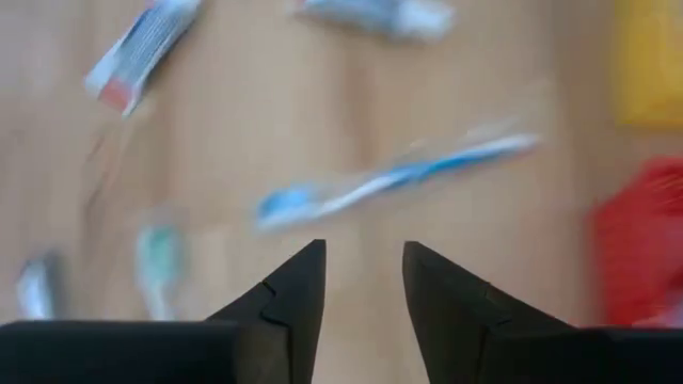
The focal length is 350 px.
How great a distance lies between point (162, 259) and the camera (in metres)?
0.199

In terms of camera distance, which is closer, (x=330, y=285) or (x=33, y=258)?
(x=330, y=285)

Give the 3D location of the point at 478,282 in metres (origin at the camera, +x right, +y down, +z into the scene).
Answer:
(0.031, 0.020, 0.077)

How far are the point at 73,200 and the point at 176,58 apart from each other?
114 millimetres

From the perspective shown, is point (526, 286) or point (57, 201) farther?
point (57, 201)

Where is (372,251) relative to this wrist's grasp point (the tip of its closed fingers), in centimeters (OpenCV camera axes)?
(0.9, 1.3, 8.4)

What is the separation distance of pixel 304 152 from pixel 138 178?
0.107 meters

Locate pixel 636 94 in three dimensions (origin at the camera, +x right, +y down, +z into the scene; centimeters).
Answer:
(14.7, -4.9, 16.9)

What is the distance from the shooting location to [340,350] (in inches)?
7.20

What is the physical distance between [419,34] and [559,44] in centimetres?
8.7

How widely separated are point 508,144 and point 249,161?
0.151m

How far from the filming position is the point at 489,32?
0.711 ft

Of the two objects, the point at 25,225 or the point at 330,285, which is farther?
the point at 25,225

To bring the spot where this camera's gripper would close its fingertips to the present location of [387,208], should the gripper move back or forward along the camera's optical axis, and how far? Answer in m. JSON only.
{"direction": "forward", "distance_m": 0.089}

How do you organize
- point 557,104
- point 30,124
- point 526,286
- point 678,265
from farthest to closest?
point 30,124 > point 557,104 > point 526,286 > point 678,265

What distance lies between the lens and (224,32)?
23.6cm

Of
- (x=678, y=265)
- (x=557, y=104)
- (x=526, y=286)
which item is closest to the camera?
(x=678, y=265)

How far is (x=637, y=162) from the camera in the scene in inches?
7.49

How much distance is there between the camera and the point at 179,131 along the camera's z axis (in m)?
0.222

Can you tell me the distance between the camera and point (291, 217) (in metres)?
0.188

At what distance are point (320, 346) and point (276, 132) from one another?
0.415 feet

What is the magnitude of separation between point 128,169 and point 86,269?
6.5 cm

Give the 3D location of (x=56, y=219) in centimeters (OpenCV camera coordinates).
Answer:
(-17.8, 1.6, 21.6)

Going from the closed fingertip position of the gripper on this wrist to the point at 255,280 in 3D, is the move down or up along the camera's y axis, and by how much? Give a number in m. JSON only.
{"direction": "down", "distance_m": 0.030}

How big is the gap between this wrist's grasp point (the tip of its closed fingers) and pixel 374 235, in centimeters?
8.7

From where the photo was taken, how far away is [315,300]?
3.22 inches

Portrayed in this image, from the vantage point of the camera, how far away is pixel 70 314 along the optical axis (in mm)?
201
